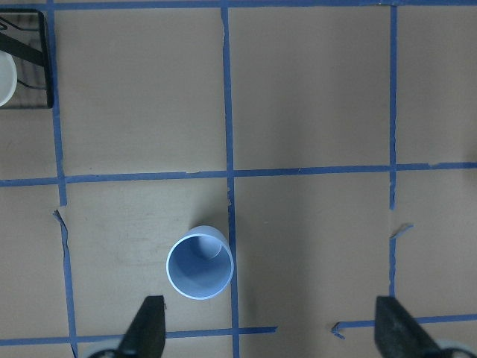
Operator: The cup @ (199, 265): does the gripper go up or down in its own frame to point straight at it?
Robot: Down
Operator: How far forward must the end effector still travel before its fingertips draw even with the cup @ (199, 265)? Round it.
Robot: 32 cm
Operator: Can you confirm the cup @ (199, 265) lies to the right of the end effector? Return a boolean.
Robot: False
